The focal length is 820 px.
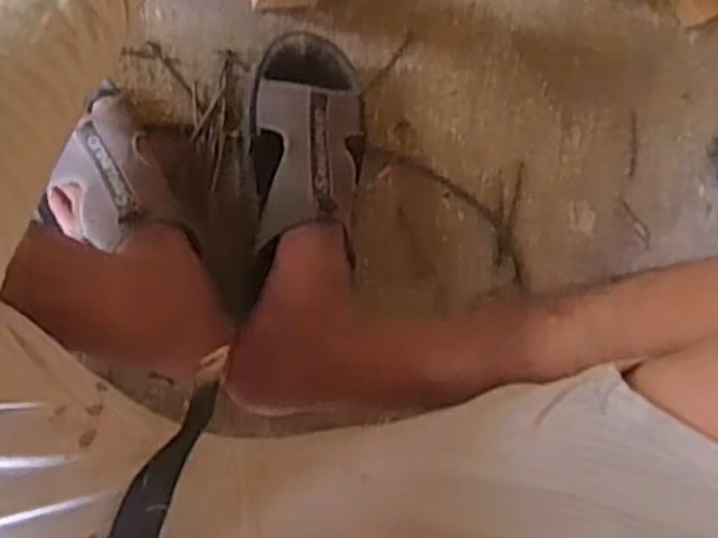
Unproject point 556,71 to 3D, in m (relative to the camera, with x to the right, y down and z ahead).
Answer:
(0.182, -0.189, 0.783)

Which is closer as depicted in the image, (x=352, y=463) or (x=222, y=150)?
(x=352, y=463)

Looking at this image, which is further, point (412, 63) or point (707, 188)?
point (707, 188)

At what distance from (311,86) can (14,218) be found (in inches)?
15.04

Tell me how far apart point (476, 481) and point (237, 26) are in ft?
1.404

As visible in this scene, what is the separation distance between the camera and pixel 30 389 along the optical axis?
39.9 cm

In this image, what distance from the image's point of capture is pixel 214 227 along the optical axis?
713mm

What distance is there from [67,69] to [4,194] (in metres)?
0.058

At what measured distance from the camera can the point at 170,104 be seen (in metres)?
0.690

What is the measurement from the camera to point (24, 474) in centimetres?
39.3

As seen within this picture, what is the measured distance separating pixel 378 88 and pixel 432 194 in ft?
0.356

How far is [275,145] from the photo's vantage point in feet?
2.192

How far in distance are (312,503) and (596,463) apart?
0.493ft

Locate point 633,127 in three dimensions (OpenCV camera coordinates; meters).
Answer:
(0.256, -0.140, 0.809)

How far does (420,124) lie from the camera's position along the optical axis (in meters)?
0.755

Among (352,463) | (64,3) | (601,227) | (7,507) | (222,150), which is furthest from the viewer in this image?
(601,227)

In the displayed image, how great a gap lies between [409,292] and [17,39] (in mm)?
511

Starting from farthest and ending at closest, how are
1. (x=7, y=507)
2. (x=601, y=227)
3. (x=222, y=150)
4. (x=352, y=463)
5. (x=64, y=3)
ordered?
(x=601, y=227)
(x=222, y=150)
(x=352, y=463)
(x=7, y=507)
(x=64, y=3)

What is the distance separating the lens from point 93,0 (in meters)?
0.323

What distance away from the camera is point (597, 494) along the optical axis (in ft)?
1.505

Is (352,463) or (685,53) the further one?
(685,53)

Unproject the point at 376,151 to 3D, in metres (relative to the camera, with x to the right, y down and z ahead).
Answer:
(0.013, -0.109, 0.747)

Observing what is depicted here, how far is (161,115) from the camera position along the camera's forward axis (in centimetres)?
69.1
